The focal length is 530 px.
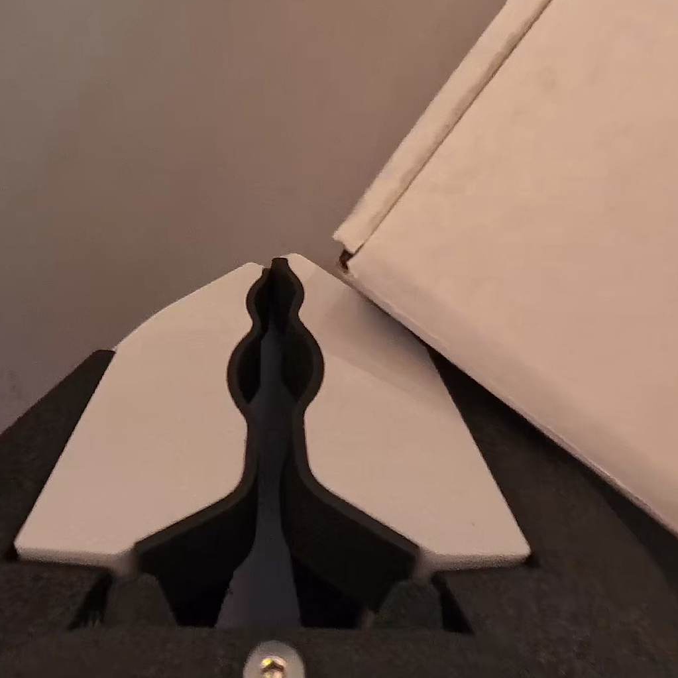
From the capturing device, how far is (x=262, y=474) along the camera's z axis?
0.487 ft

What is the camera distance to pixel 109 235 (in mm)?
155

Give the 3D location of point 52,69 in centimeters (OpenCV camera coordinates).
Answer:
(-9.3, -8.7, 15.6)

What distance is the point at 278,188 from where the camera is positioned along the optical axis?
143 mm

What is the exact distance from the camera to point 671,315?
0.246ft

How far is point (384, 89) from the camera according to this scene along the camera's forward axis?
0.135m

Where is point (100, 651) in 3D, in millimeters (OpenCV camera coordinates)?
(-23, 29, 51)

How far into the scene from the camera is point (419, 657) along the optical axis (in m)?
0.054

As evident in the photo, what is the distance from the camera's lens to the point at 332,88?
0.138 m

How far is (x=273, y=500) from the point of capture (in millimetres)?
149

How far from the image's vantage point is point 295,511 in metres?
0.078
